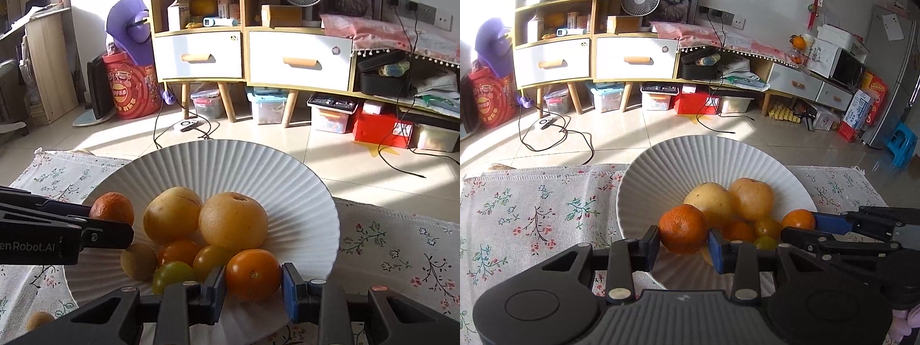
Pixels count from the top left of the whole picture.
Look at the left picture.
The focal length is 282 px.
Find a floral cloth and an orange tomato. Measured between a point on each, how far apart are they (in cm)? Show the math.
Floral cloth: at (444, 262), depth ≈ 20.3 cm
Orange tomato: at (253, 275), depth ≈ 13.5 cm
Gap in the image plane ≈ 17.0 cm
Depth gap = 20.3 - 13.5 = 6.8 cm
Straight-line distance = √(gap in the image plane² + depth gap²) = √(17.0² + 6.8²) = 18.3 cm
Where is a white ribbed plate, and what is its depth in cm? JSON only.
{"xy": [217, 164], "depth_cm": 26.7}
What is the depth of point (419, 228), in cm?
23.4
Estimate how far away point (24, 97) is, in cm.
125.4
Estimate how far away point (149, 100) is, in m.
1.215
